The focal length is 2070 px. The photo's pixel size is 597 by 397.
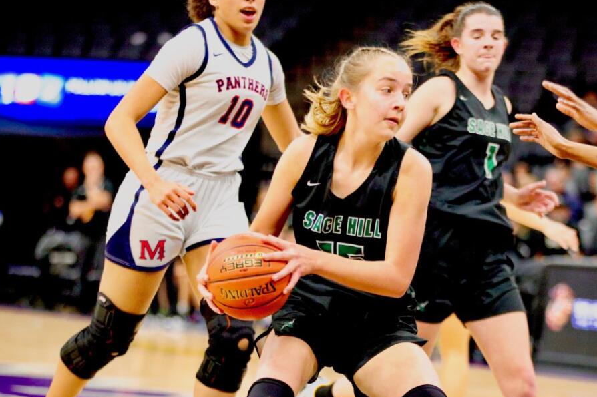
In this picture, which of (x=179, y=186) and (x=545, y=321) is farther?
(x=545, y=321)

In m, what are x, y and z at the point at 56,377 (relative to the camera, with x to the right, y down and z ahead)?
(-0.93, 0.69, 7.96)

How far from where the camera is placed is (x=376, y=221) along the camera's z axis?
6.86m

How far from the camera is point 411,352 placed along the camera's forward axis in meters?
6.59

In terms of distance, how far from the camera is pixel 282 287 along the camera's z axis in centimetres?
617

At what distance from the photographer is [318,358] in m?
6.74

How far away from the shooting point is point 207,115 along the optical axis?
26.9 ft

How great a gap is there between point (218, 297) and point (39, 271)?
2183cm

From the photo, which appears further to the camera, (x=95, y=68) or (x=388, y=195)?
(x=95, y=68)

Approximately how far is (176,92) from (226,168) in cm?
39

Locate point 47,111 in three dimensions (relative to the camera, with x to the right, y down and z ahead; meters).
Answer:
(-3.44, -1.20, 28.37)

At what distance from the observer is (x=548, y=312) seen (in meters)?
18.8

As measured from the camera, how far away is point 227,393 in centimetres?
794

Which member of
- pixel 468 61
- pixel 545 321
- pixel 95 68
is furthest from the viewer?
pixel 95 68

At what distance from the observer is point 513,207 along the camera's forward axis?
974 centimetres

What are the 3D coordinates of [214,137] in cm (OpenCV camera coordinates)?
(-34, -25, 829)

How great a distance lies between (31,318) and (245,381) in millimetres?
9548

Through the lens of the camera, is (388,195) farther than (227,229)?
No

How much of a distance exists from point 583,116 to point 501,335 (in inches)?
89.4

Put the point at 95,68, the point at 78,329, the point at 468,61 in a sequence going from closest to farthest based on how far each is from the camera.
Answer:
the point at 468,61, the point at 78,329, the point at 95,68

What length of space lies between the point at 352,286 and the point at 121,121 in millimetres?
1612

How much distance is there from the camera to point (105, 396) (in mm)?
13065

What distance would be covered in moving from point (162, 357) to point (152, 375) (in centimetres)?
253
